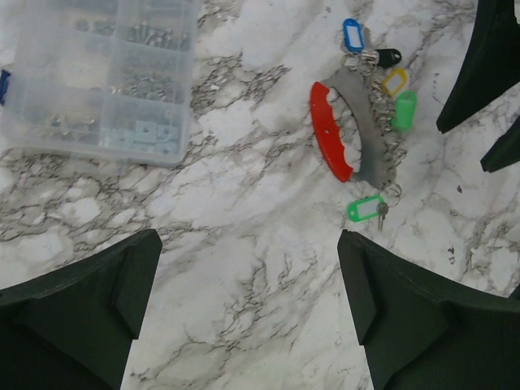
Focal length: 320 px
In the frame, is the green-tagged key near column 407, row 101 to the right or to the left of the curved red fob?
right
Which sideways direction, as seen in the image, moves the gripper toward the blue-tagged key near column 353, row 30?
right
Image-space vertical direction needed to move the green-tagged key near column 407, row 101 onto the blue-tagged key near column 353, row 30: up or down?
up
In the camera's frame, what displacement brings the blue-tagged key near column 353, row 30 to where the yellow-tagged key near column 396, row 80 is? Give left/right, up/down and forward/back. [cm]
right 5.6 cm; down 6.1 cm; forward 0.5 cm
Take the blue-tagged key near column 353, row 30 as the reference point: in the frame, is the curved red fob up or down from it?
down
